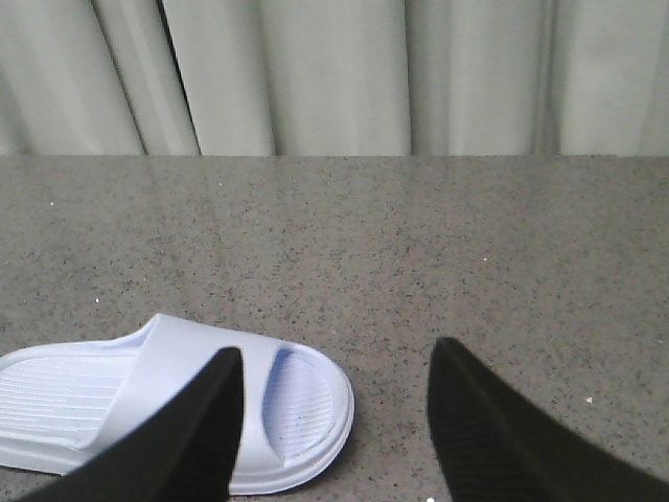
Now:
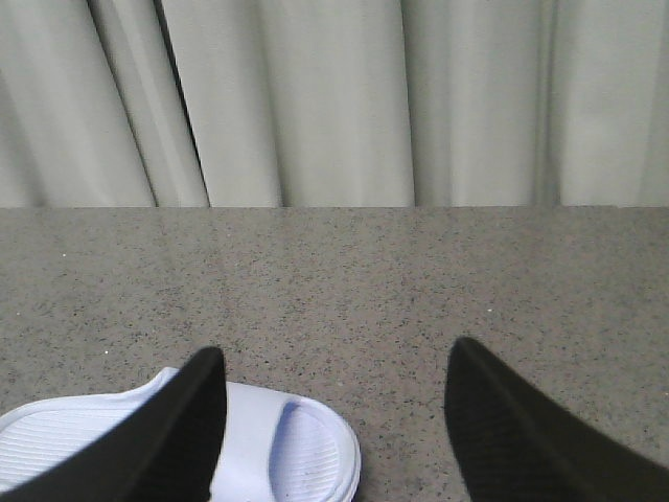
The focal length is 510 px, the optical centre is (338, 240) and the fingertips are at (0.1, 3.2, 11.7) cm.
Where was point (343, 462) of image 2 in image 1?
[337, 406]
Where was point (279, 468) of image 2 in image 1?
[273, 412]
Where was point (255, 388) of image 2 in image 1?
[249, 335]
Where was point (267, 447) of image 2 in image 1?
[259, 391]
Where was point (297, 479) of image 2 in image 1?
[290, 423]
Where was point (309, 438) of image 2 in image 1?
[303, 383]
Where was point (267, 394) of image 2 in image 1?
[260, 341]
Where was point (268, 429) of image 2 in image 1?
[261, 375]
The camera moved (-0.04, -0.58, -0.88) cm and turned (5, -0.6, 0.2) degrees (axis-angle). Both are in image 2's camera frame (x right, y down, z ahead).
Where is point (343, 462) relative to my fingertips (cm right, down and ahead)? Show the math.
Match in image 1: (337, 406)
Lens distortion: small
Without the rotation = (337, 406) rotated by (-5, 0.6, -0.2) degrees = (343, 457)
Disparity in y = 457 − 462 = -5 px, too small to triangulate
Depth ≈ 28.8 cm
Right of the camera = (x − centre x) × depth ÷ focal length = (343 − 338) × 28.8 ÷ 510 = 0.3 cm
Down from the camera = (y − centre y) × depth ÷ focal length = (462 − 240) × 28.8 ÷ 510 = 12.5 cm
From the fingertips = (right, down, depth) − fingertips = (0.3, 12.5, 28.8) − (0.1, 3.2, 11.7) = (0.2, 9.3, 17.1) cm
If I closed now, would that point be between the fingertips? no
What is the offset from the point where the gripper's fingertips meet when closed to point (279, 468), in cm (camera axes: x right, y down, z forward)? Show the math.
Match in image 1: (273, 412)
Lens distortion: small
Without the rotation = (273, 412) rotated by (-5, 0.6, -0.2) degrees = (277, 463)
Disparity in y = 463 − 468 = -5 px, too small to triangulate
Depth ≈ 29.4 cm
Right of the camera = (x − centre x) × depth ÷ focal length = (279 − 338) × 29.4 ÷ 510 = -3.4 cm
Down from the camera = (y − centre y) × depth ÷ focal length = (468 − 240) × 29.4 ÷ 510 = 13.1 cm
From the fingertips = (right, down, depth) − fingertips = (-3.4, 13.1, 29.4) − (0.1, 3.2, 11.7) = (-3.5, 9.9, 17.7) cm
If I closed now, would that point be between the fingertips? no
